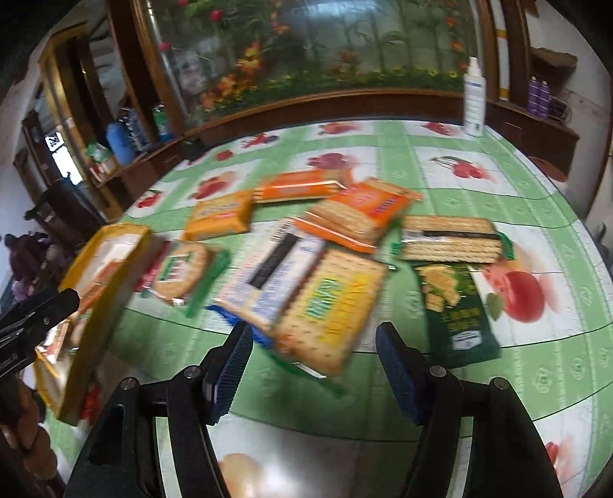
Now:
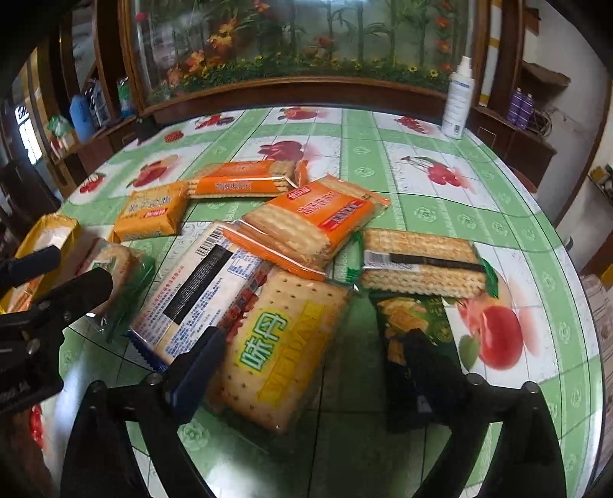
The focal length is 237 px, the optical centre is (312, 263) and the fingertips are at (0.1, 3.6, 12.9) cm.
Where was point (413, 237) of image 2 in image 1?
[441, 219]
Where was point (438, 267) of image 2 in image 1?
[461, 238]
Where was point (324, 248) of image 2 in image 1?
[373, 229]
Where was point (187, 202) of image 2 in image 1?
[252, 206]
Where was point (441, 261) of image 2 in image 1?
[463, 233]
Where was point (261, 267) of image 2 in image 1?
[324, 246]
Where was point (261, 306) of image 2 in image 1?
[320, 274]
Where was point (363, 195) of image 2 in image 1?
[400, 191]
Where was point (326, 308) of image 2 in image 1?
[371, 277]
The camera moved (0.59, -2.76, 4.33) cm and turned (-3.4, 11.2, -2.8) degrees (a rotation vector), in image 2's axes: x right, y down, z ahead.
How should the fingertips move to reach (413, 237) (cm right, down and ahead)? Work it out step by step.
Same point in image 1: (441, 219)
Lens distortion: too large to triangulate
Estimated depth ≈ 15.5 cm
Right of the camera ≈ 7.2 cm
Down from the camera ≈ -1.8 cm
Offset = (right, down, depth) − fingertips = (7.2, -1.8, 15.5) − (0.1, 3.6, 12.9) = (7.1, -5.4, 2.6) cm
If I closed now, would that point be between the fingertips? no
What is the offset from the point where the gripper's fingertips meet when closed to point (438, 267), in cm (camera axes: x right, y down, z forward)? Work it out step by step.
Same point in image 1: (461, 238)
Lens distortion: too large to triangulate
Estimated depth ≈ 13.5 cm
Right of the camera ≈ 8.0 cm
Down from the camera ≈ 0.3 cm
Offset = (right, down, depth) − fingertips = (8.0, 0.3, 13.5) − (0.1, 3.6, 12.9) = (7.9, -3.3, 0.6) cm
If I closed now, would that point be between the fingertips? no
